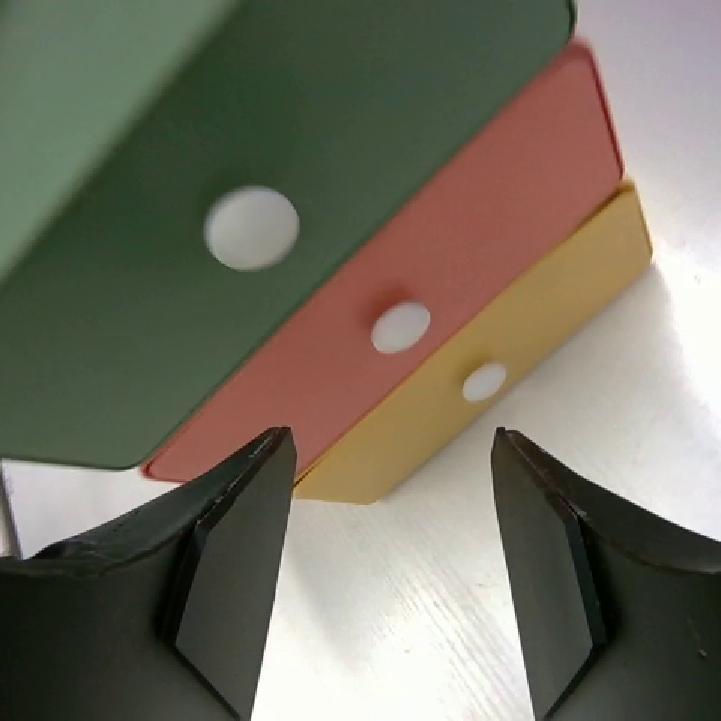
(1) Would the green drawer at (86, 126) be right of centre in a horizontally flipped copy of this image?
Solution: Yes
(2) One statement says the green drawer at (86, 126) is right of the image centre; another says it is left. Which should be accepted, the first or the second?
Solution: The second
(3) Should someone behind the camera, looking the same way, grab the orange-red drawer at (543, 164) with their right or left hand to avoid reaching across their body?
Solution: Right
